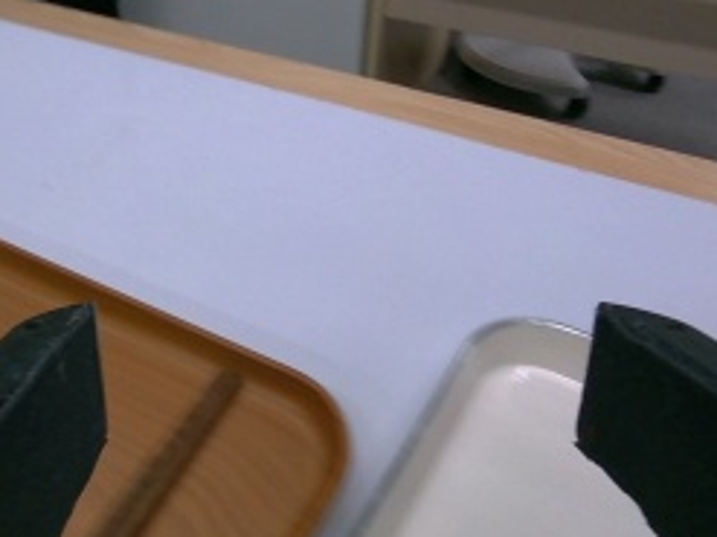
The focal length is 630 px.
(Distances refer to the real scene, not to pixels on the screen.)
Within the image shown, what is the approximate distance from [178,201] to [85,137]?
9.2cm

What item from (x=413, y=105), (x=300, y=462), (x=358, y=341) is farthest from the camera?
(x=413, y=105)

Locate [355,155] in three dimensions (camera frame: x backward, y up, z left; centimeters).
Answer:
(-36.2, 6.4, 0.3)

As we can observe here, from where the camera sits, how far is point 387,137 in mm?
381

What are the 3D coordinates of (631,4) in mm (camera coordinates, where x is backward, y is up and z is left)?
(-1230, 480, -491)

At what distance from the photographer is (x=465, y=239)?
0.307m

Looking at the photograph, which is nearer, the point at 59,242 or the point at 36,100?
the point at 59,242

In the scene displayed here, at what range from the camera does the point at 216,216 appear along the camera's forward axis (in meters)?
0.307

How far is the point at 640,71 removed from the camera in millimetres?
1946

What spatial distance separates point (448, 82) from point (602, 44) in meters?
0.677

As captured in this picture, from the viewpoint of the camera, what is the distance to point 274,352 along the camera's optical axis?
239 mm

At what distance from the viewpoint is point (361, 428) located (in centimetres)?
21.6

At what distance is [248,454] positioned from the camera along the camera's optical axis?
19.9cm

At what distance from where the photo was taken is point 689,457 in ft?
0.258

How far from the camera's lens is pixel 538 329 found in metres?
0.237

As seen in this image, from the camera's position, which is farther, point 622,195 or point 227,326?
point 622,195

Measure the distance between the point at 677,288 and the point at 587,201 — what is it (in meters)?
0.069

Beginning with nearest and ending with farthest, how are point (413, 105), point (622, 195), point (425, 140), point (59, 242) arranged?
point (59, 242) < point (622, 195) < point (425, 140) < point (413, 105)

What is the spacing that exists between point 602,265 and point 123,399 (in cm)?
21.6

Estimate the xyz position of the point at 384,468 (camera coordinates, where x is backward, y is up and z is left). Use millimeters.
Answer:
(-204, -65, -8)

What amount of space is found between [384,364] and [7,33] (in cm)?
43.2

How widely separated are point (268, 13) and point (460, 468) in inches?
58.09

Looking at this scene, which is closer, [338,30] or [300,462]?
[300,462]
